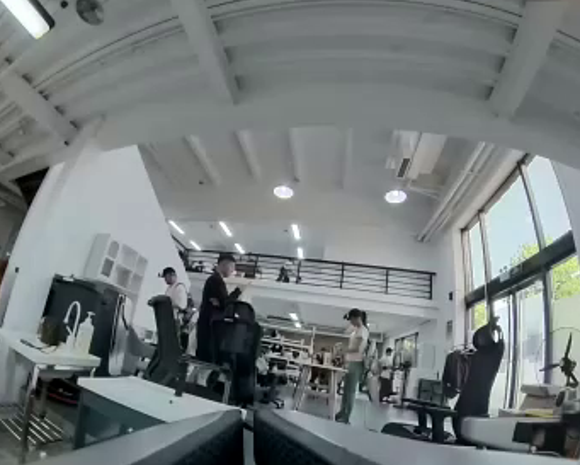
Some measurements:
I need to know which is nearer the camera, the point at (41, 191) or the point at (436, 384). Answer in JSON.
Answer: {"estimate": "point at (41, 191)"}
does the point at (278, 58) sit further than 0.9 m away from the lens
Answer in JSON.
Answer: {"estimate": true}
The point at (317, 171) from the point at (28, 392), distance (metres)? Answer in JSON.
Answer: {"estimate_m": 7.4}
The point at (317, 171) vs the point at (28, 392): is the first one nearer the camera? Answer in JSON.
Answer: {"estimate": false}
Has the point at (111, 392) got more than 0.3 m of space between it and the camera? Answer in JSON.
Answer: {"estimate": true}
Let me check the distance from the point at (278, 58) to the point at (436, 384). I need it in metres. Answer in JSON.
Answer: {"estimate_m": 6.6}
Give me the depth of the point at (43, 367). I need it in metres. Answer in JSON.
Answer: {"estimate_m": 0.8}
